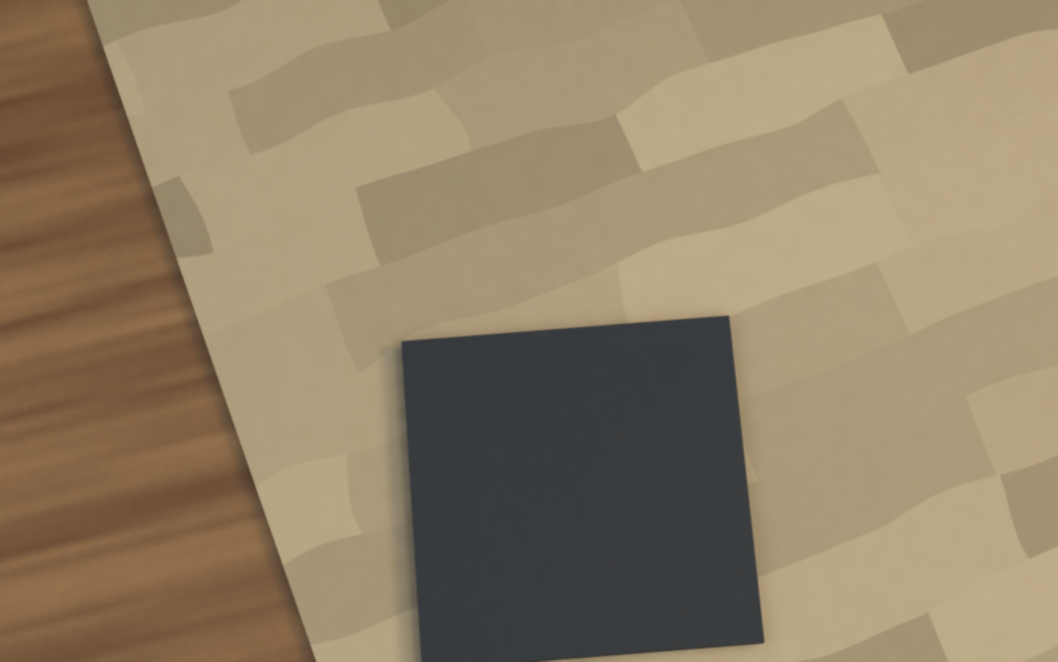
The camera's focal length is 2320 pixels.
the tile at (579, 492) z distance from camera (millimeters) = 423
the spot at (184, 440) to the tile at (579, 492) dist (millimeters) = 74
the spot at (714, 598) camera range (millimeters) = 417
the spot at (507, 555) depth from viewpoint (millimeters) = 420
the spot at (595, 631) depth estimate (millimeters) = 415
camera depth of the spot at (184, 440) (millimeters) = 431
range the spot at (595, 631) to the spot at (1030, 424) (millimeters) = 90
